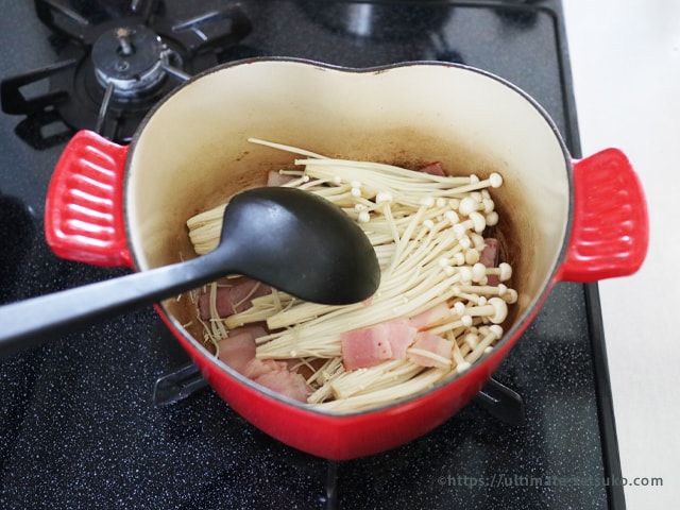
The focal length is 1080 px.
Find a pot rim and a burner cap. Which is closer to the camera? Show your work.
Pot rim: pixel (444, 381), depth ≈ 45.7 cm
Burner cap: pixel (129, 61), depth ≈ 64.1 cm
Depths: 45.7 < 64.1
Answer: pot rim
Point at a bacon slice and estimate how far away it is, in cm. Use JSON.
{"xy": [261, 368], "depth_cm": 54.6}
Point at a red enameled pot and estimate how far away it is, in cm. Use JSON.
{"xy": [347, 126], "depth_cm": 58.4}
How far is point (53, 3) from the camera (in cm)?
67.7
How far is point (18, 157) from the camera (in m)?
0.65
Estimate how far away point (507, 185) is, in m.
0.58
